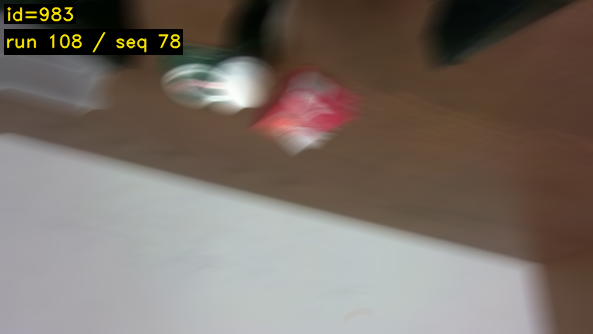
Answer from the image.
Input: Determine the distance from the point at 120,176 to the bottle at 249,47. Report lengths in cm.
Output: They're about 50.9 cm apart.
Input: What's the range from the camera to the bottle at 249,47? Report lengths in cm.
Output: Roughly 20.7 cm from the viewpoint.
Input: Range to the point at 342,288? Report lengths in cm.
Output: The camera is 56.4 cm from the point at 342,288.
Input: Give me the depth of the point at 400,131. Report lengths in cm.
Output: Around 37.3 cm.
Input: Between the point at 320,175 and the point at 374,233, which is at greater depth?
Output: Probably the point at 374,233.
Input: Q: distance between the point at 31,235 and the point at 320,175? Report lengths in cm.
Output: Looks like 50.2 cm.
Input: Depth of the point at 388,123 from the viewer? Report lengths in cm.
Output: Somewhere near 36.6 cm.
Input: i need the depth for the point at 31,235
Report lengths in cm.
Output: 52.2 cm, roughly.
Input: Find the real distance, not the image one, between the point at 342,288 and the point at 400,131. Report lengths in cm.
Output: 32.5 cm
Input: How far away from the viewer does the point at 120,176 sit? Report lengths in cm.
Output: The depth is 59.8 cm.
